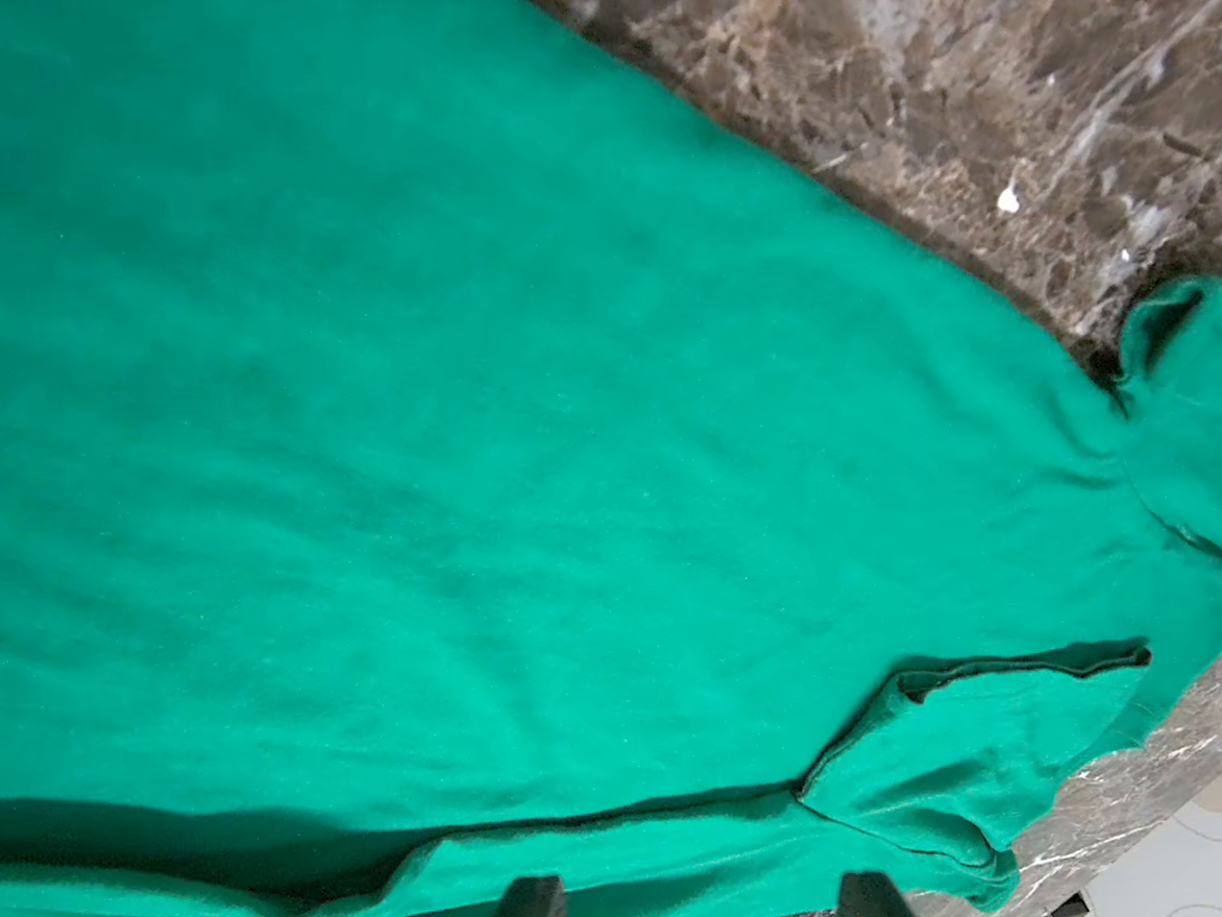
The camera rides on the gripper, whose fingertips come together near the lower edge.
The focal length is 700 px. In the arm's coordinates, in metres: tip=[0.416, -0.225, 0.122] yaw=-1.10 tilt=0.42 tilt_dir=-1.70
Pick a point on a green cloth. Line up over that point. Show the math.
Green cloth: pixel (367, 478)
Where the gripper would land: (549, 463)
Offset right in the picture: about -0.040 m
Offset up in the picture: about 0.006 m (measured parallel to the ground, though from here the point appears below the landing spot)
Picture right, in the arm's axes = (cos(yaw), sin(yaw)) = (cos(-1.10), sin(-1.10)) = (0.454, -0.891)
Picture up, in the arm's axes = (-sin(yaw), cos(yaw)) = (0.891, 0.454)
Move = offset right * picture right + offset up * picture up = -0.040 * (0.454, -0.891) + 0.006 * (0.891, 0.454) = (-0.013, 0.038) m
New position = tip + move = (0.416, -0.225) + (-0.013, 0.038) = (0.403, -0.187) m
Length of the move = sqrt((-0.013)^2 + 0.038^2) = 0.040 m
Lined up before moving (within 0.02 m)? 0.040 >= 0.02, so no
